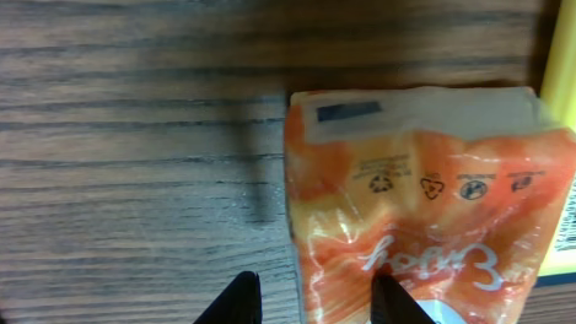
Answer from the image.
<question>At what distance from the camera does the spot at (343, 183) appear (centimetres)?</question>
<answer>7.4</answer>
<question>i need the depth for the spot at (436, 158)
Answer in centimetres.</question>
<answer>7.1</answer>
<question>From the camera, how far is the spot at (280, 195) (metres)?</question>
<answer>0.103</answer>
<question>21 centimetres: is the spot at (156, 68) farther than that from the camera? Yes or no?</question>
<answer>no</answer>
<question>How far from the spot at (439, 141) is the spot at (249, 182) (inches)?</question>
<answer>1.9</answer>
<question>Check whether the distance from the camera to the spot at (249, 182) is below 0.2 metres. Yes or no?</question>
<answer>yes</answer>
